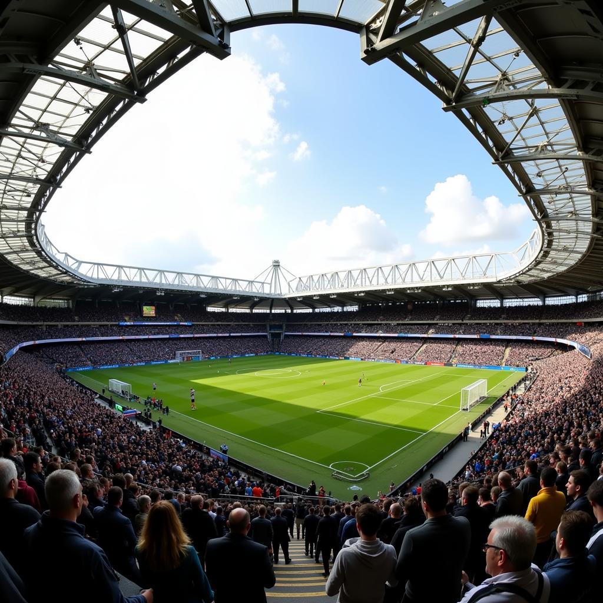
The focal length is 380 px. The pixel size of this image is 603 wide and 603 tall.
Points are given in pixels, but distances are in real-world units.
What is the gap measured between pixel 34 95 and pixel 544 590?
16.5m

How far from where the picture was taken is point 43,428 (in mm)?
17672

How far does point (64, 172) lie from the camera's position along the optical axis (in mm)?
16156

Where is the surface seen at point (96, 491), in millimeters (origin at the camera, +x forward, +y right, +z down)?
(6164, -3325, 3095)

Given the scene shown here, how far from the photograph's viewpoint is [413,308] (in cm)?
7525

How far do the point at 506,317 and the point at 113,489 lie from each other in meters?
67.8

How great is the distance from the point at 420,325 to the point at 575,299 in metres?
24.4

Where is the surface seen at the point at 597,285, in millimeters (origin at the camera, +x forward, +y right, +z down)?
(47312, 36902, -2019)

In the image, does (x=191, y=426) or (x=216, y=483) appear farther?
(x=191, y=426)

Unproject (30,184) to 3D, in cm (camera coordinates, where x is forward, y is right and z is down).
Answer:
(1911, -1363, -589)

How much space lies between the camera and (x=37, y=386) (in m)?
26.0

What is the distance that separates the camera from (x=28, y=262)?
116ft

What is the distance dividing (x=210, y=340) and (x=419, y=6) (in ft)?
237

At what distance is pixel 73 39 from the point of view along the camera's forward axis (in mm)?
9875

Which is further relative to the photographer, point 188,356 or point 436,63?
point 188,356

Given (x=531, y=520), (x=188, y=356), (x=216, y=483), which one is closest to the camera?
(x=531, y=520)

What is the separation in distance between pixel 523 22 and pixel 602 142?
726 cm

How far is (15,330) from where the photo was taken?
49.9 meters

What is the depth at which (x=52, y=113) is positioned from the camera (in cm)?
1352

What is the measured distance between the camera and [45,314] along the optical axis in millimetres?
57094

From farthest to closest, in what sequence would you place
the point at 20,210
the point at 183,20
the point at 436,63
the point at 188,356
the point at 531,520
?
the point at 188,356 > the point at 20,210 > the point at 436,63 > the point at 183,20 > the point at 531,520

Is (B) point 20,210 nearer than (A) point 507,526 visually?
No

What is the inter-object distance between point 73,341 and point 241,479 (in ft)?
171
